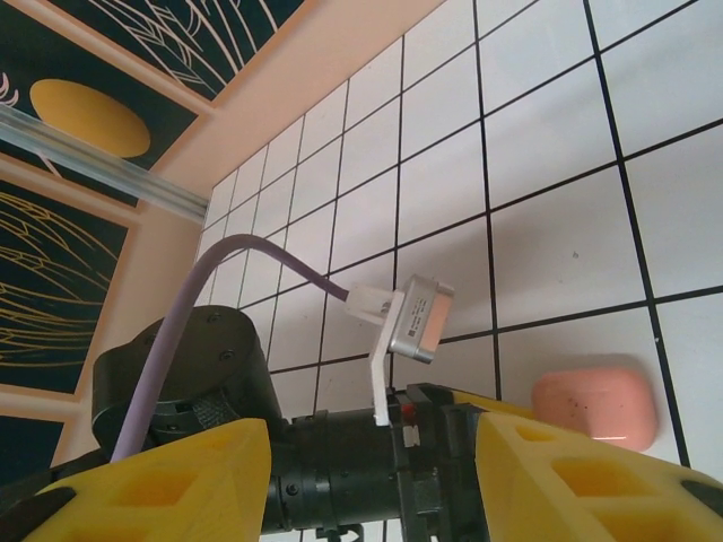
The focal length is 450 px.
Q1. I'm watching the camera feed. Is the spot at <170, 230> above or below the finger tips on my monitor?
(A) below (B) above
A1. (B)

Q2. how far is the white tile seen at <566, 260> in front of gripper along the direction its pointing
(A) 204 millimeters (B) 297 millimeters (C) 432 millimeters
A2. (A)

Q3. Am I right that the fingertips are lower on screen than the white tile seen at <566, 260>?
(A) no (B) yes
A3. (B)

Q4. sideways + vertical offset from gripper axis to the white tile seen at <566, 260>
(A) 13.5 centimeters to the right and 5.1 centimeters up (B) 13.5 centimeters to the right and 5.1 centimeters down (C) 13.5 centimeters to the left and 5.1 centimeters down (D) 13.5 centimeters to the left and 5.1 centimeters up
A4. (B)

